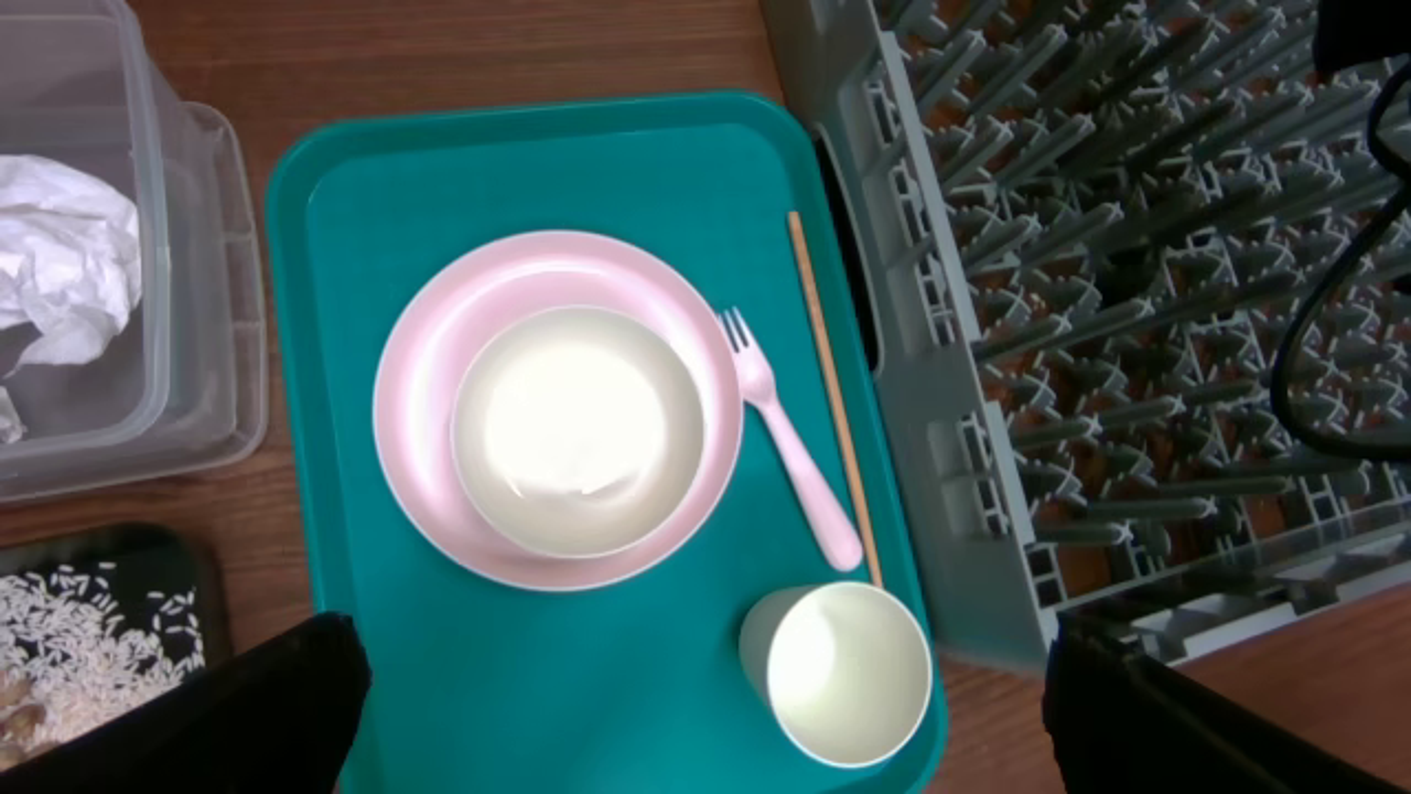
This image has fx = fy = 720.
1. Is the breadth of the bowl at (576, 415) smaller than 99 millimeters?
no
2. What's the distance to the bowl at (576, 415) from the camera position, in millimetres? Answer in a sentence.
In this image, the depth of the bowl at (576, 415) is roughly 379 millimeters.
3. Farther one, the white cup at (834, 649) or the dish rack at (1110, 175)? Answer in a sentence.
Of the two, the white cup at (834, 649) and the dish rack at (1110, 175), the farther is the dish rack.
